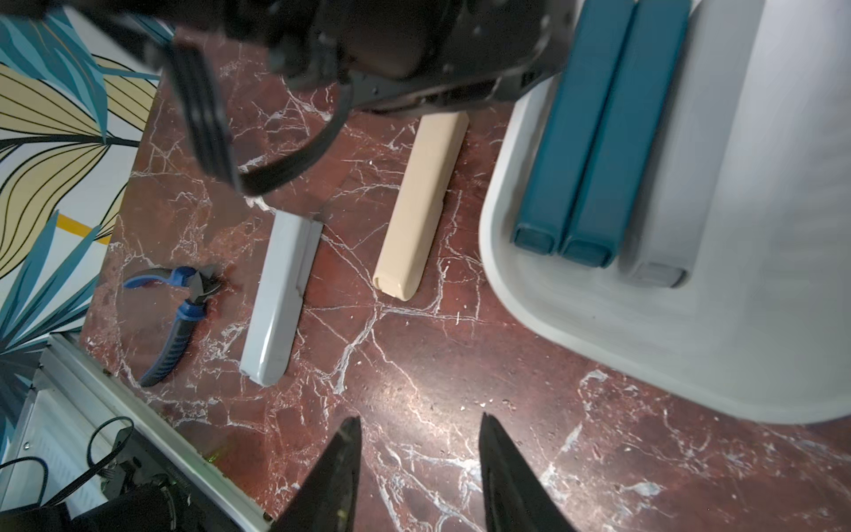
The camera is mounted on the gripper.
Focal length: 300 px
Input: Do I correct left or right to get aligned with the pruning pliers?
1) left 2) right
Output: 1
Input: Report the distance the pruning pliers lies ahead of the fingertips along the gripper's heading.
1) 209 millimeters 2) 303 millimeters
Output: 1
